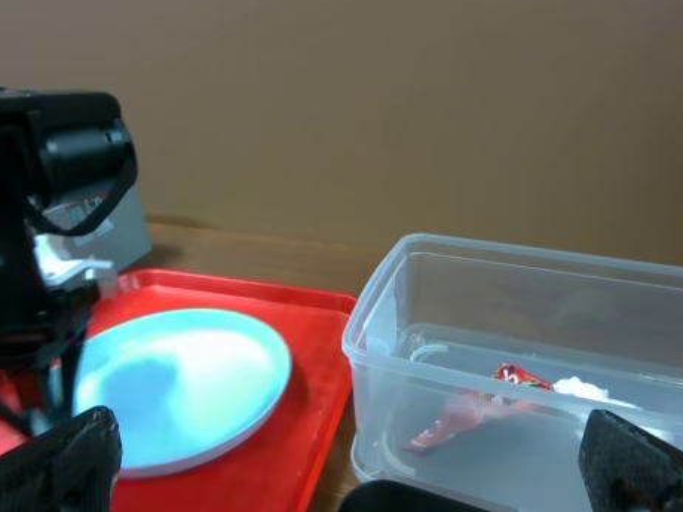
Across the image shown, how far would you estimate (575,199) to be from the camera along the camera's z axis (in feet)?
1.782

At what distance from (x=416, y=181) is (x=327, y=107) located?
0.462ft

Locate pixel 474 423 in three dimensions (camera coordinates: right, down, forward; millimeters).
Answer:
(71, 89, 254)

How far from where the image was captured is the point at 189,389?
1.239ft

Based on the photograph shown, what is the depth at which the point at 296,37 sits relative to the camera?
0.561 meters

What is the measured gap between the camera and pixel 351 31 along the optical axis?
0.540 metres

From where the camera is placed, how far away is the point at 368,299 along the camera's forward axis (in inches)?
12.55

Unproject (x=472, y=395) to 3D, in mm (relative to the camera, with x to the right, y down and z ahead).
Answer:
(67, 71, 245)

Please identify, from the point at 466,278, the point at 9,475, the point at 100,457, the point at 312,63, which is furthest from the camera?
the point at 312,63

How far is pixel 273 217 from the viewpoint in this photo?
67.2 cm

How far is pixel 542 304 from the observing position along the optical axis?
39.1 cm

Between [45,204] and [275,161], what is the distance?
39.0cm

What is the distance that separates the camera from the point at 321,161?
2.019 ft

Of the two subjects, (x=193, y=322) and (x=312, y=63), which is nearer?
(x=193, y=322)

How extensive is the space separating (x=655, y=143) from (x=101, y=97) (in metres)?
0.517

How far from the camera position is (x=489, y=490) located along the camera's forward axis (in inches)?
10.75

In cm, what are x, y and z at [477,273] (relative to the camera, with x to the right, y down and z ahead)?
(11.3, 1.5, 39.6)

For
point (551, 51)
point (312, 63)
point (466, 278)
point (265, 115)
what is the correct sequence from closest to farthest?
point (466, 278)
point (551, 51)
point (312, 63)
point (265, 115)

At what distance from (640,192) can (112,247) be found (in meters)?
0.598

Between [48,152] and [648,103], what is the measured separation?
20.91 inches

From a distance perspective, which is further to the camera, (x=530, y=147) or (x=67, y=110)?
(x=530, y=147)

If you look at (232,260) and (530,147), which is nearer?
(530,147)

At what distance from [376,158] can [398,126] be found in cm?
4.7
